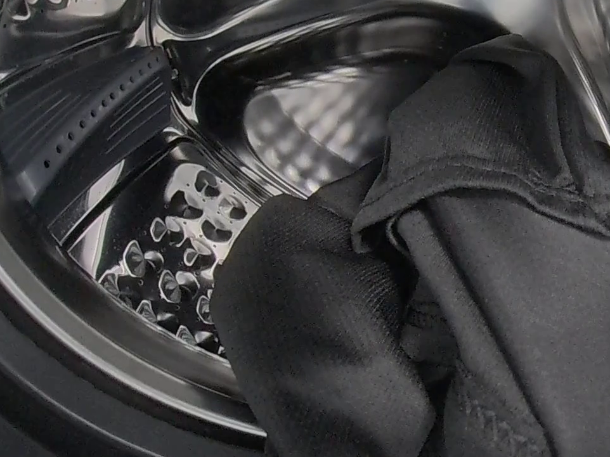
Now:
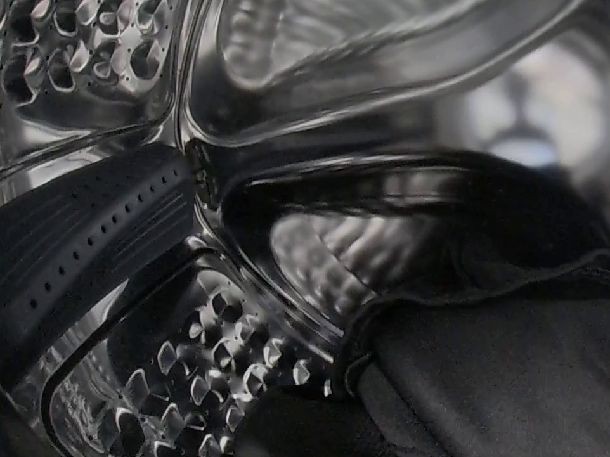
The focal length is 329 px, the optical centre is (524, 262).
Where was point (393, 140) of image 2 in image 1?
[345, 7]
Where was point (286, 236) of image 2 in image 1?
[256, 113]
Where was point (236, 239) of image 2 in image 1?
[210, 127]
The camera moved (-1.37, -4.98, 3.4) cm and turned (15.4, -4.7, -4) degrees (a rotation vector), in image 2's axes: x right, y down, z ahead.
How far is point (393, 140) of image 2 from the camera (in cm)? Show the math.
Match in image 1: (345, 7)
Lens distortion: too large to triangulate
Depth ≈ 16.2 cm
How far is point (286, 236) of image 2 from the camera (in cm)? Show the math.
Match in image 1: (256, 113)
Lens distortion: too large to triangulate
Depth ≈ 20.1 cm
